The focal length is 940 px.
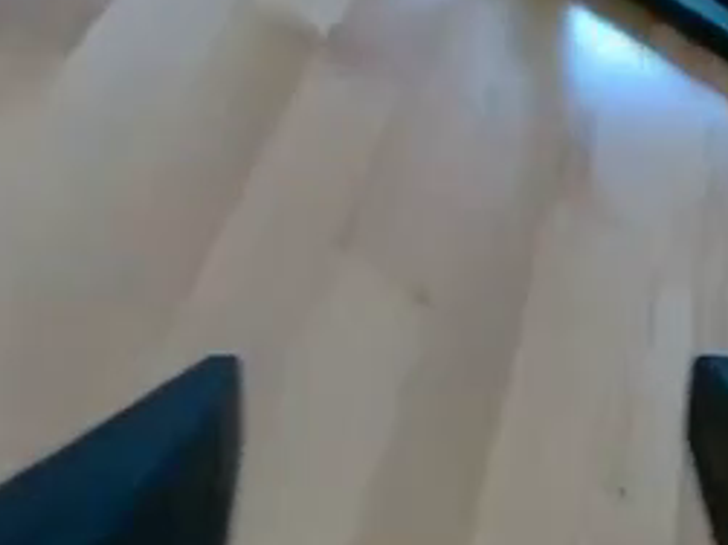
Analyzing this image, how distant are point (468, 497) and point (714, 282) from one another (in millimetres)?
216

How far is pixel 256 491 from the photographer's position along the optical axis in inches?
13.51

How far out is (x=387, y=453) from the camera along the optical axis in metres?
0.372

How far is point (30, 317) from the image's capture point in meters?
0.339

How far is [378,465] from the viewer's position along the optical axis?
1.209ft

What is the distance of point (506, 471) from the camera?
39.3cm

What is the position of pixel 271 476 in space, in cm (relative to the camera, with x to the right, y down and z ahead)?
(-3.4, 7.5, 34.8)

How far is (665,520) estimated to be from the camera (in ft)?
1.360

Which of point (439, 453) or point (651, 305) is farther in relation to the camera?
point (651, 305)

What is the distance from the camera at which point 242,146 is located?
417 mm

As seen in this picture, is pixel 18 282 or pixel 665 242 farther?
pixel 665 242

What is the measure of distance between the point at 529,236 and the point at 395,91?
0.100m

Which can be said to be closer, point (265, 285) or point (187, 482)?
point (187, 482)

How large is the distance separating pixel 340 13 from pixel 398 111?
67 mm

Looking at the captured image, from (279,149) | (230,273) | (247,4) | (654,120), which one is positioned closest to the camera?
(230,273)

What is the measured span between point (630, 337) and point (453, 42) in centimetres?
18.8

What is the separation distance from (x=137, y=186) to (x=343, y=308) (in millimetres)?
99

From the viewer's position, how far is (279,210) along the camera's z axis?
40.9 centimetres

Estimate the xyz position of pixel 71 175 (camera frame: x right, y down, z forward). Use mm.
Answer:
(-117, -39, 374)

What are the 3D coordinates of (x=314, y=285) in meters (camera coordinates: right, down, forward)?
(-0.021, 0.005, 0.398)

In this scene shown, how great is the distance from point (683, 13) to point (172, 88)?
369 mm

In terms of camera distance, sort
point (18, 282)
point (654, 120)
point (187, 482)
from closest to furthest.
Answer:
point (187, 482)
point (18, 282)
point (654, 120)

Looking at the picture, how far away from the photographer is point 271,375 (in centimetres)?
36.8
